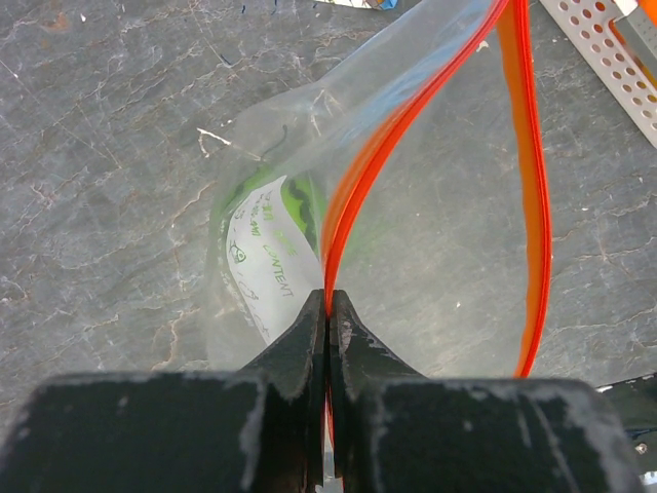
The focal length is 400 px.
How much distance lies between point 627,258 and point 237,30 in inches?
16.39

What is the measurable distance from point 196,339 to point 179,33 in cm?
26.5

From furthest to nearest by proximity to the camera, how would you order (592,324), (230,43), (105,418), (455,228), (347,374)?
(592,324)
(455,228)
(230,43)
(347,374)
(105,418)

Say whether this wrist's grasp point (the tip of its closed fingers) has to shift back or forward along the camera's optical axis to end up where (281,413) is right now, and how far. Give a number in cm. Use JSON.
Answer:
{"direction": "back", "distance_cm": 10.7}

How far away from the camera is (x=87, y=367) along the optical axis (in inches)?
14.52

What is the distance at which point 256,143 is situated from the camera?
0.35 m

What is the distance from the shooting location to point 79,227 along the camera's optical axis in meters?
0.35

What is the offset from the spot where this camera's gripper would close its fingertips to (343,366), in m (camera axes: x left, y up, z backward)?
(-0.004, -0.005, 0.068)

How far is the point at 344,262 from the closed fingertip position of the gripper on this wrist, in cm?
21.9

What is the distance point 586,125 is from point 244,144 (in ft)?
1.01

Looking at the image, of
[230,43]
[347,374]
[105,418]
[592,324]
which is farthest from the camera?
[592,324]

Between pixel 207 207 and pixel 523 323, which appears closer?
pixel 207 207

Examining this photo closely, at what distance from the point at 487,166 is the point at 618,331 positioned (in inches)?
8.64

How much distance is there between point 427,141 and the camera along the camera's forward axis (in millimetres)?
354

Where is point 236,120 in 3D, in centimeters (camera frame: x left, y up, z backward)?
(8.4, 10.6, -34.0)

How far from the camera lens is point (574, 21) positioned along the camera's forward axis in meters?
0.34

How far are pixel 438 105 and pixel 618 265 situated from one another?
23.7cm

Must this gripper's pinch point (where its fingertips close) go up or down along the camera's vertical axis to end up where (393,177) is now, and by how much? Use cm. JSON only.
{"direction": "up", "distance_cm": 8.0}

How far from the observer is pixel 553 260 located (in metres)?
0.38

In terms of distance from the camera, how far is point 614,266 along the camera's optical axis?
0.39 metres

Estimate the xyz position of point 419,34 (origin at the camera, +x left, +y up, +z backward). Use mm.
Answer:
(-73, 183, -344)

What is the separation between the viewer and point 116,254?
0.35m

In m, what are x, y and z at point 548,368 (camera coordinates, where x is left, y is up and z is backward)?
(-0.216, -0.124, -0.401)

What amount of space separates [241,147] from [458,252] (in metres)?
0.22

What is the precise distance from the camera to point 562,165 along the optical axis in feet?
1.20

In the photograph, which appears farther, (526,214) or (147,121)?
(526,214)

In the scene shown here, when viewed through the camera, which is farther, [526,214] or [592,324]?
[592,324]
